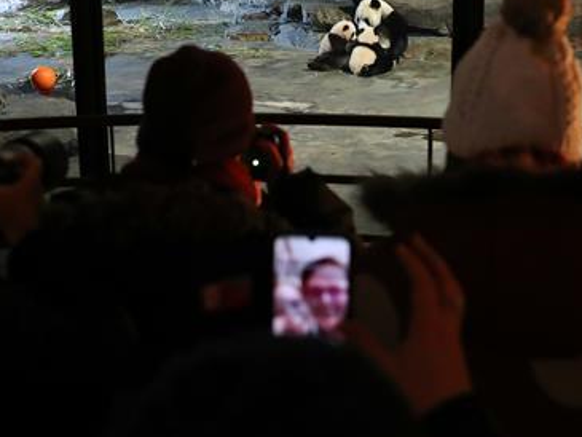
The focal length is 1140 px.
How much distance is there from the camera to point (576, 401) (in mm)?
1401

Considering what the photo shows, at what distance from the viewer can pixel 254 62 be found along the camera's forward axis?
34.0 feet

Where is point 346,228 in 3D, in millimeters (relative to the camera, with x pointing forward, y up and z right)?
(2163, -19, 105)

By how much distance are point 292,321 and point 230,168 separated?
0.54 m

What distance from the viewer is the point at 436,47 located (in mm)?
10857

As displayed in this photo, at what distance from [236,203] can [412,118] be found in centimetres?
251

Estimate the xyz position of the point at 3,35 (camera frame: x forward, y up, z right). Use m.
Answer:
(11.68, 1.88, -2.95)

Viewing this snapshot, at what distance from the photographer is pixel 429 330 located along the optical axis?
1132mm

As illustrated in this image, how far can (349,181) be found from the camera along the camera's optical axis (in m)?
4.11

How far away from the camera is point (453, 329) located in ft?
3.76

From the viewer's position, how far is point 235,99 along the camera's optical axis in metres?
2.14

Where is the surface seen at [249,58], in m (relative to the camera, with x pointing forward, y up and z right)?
(10.55, 1.49, -0.39)

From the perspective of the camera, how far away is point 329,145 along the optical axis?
332 inches

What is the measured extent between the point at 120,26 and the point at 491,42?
830 cm

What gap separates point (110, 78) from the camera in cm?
859
